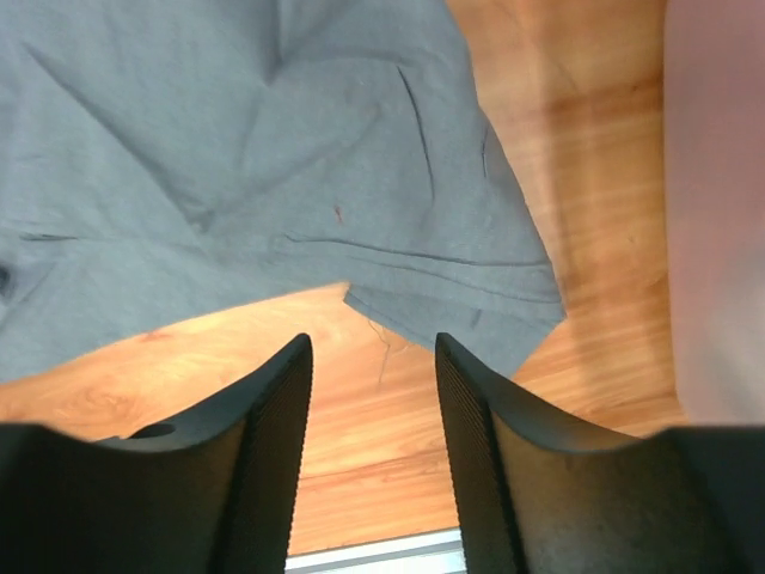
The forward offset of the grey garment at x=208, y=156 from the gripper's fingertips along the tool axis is one hundred thirty-four millimetres.
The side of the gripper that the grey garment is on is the left.
